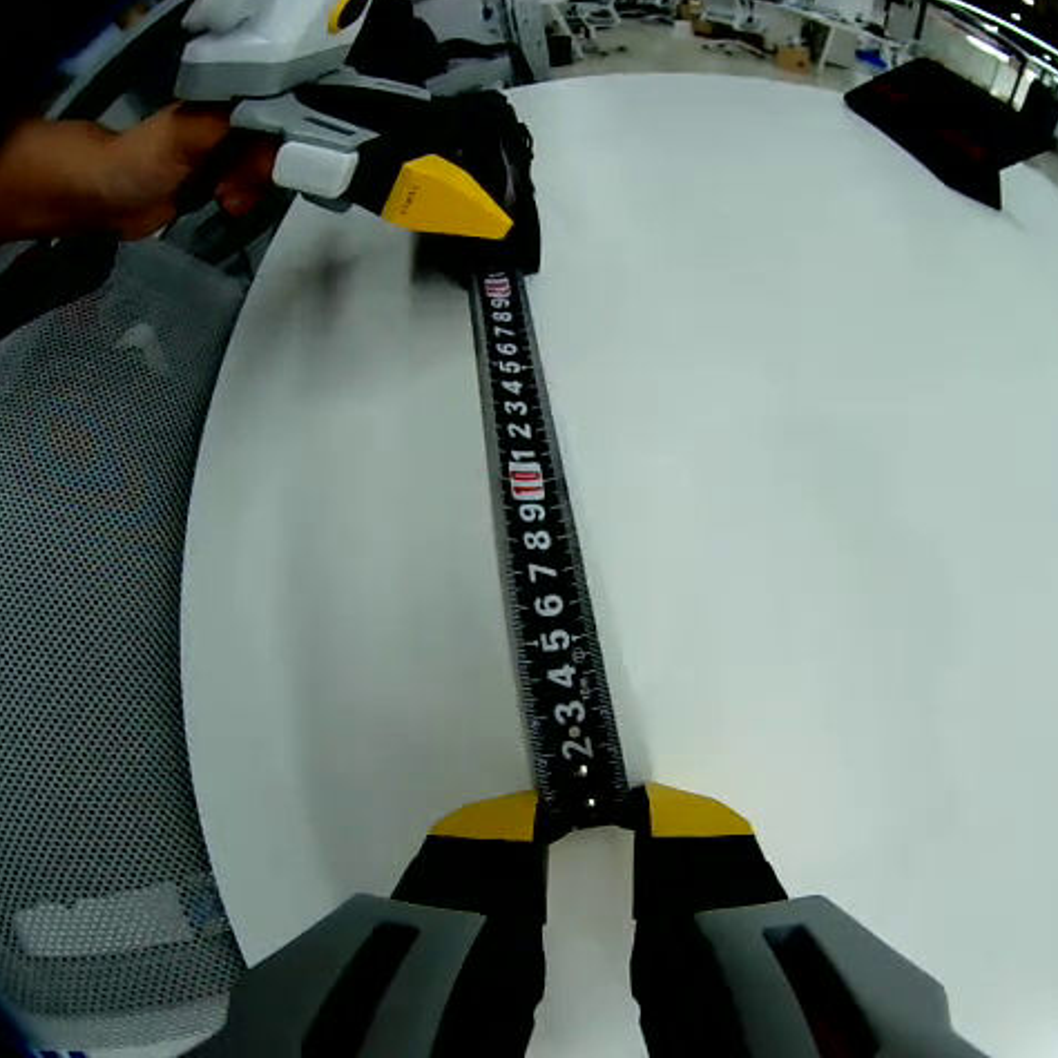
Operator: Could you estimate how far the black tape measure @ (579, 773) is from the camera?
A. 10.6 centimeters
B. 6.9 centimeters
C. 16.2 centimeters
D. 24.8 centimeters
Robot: A
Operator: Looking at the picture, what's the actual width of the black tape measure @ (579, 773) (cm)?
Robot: 2.1 centimeters.
